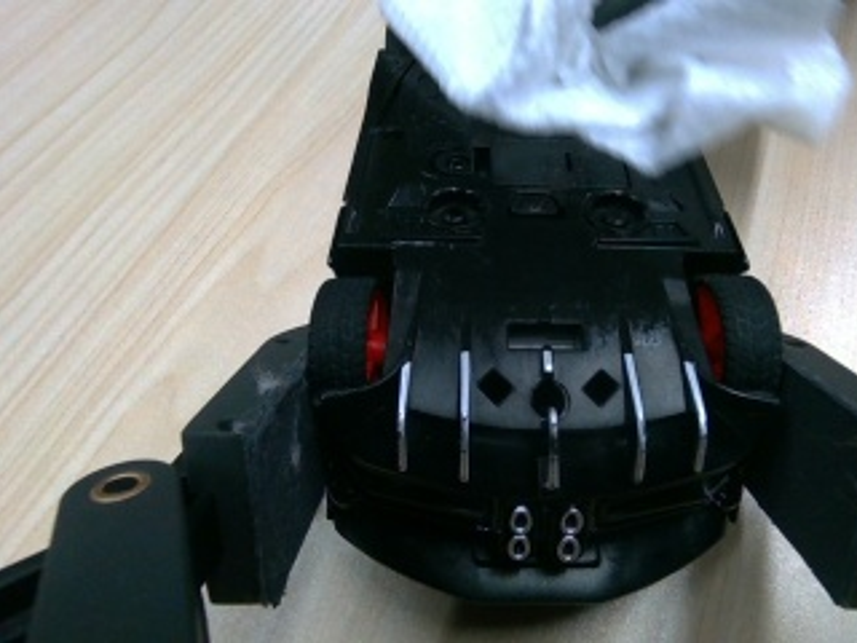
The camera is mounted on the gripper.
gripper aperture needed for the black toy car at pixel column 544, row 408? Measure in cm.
Probably around 6.1 cm.

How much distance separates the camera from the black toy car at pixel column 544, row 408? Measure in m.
Maybe 0.070 m.

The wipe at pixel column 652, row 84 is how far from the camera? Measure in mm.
Estimated at 104 mm.

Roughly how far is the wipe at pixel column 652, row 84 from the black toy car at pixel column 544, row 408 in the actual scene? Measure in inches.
~2.6 in

